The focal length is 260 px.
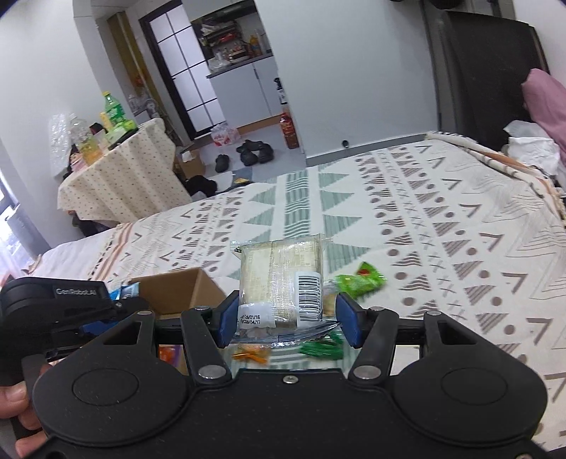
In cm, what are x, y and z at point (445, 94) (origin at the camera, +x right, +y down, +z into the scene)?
(90.9, -80.7, 119.4)

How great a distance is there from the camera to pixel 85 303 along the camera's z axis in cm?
13.1

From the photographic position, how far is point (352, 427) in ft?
0.129

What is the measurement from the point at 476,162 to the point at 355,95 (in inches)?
45.78

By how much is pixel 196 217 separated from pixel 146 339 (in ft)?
2.138

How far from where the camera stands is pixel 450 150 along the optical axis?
0.504m

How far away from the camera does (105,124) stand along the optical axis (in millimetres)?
990

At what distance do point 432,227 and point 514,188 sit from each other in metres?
0.180

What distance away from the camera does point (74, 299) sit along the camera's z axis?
12.5 centimetres

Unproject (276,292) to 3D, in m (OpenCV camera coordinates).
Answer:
(-0.007, 0.030, 0.127)

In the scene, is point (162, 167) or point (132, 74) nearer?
point (162, 167)

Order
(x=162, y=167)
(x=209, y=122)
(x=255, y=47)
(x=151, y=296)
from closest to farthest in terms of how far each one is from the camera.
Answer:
(x=151, y=296), (x=162, y=167), (x=255, y=47), (x=209, y=122)

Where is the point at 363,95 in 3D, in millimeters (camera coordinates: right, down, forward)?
(435, -810, 1373)

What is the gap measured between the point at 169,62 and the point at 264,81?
1.392 m

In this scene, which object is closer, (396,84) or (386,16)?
(386,16)

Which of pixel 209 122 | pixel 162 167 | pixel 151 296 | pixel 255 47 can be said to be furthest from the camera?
pixel 209 122

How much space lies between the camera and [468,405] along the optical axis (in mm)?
37

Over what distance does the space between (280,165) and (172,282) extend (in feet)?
5.084

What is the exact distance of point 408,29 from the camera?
1.048 meters

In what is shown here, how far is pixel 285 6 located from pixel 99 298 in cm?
158.0

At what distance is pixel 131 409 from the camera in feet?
0.122

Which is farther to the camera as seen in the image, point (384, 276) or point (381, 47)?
point (381, 47)

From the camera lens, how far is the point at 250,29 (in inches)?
91.26
